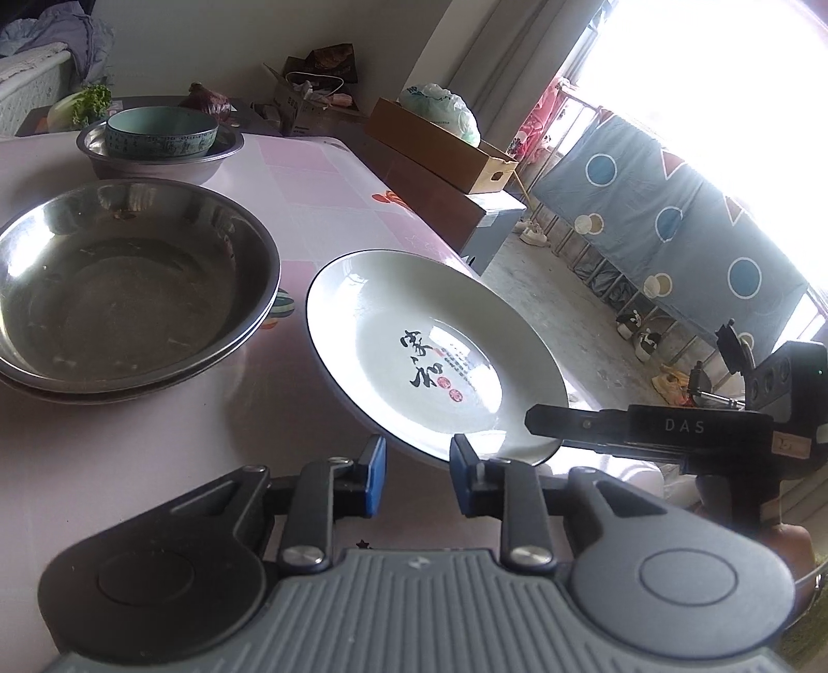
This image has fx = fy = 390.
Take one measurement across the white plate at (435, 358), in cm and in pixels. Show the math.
Real span ~ 17.0 cm
Edge pixels: (323, 269), (553, 453)
Apparent span = sqrt((553 - 323)**2 + (453 - 269)**2) = 295 px
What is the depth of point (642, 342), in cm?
187.0
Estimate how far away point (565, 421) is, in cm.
20.2
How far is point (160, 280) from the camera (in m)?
0.20
